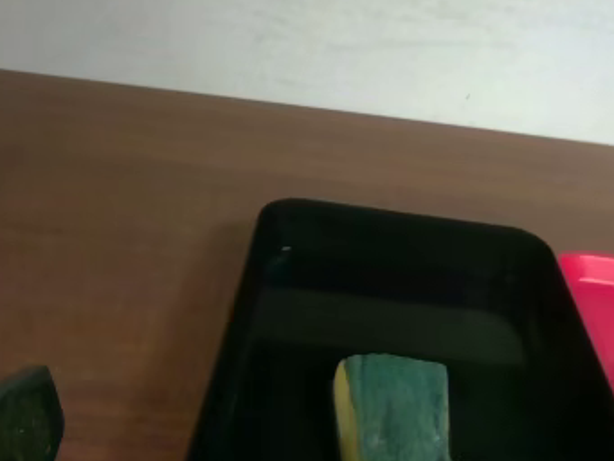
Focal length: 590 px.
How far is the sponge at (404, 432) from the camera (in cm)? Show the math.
Real span ~ 4.8 cm
Endpoints: (339, 438), (446, 429)
Span in the image = sqrt((446 - 339)**2 + (438 - 429)**2) = 107 px
Distance = focal length * real span / span in the image = 590 * 4.8 / 107 = 26.5 cm
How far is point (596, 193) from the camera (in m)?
0.544
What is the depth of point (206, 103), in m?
0.598
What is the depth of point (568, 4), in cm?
57.0
